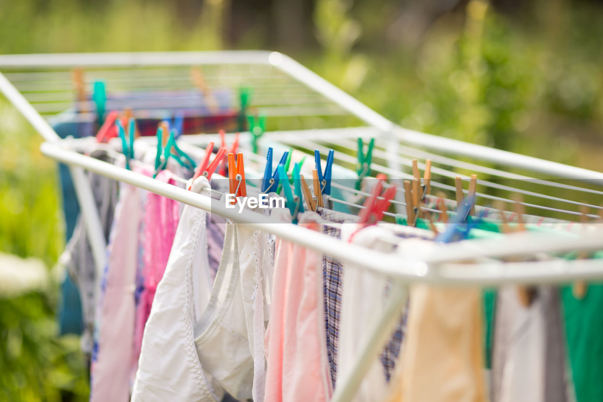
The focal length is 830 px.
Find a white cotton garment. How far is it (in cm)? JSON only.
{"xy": [229, 318], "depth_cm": 97.4}
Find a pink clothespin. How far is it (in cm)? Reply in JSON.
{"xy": [376, 204], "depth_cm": 91.6}
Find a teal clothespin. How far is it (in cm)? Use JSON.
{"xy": [289, 193], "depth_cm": 97.0}
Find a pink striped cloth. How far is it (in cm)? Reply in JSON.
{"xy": [155, 253], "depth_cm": 108.6}
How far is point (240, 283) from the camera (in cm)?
95.7
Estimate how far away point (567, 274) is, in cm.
73.1
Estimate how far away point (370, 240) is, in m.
0.832
